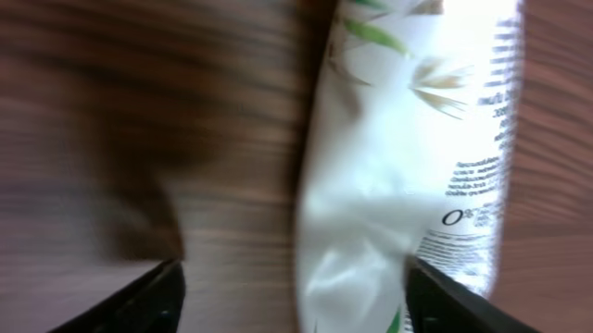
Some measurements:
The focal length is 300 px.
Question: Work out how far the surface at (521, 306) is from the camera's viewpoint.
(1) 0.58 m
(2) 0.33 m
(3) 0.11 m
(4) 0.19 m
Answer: 4

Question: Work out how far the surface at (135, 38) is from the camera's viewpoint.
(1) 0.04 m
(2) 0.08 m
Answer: 2

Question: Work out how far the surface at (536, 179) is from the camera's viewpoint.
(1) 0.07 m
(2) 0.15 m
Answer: 2

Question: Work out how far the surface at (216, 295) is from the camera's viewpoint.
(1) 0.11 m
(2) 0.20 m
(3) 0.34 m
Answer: 1

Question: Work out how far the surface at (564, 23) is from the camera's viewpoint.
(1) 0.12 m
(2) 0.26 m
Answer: 1

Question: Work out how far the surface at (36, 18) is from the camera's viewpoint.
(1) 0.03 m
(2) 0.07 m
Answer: 2

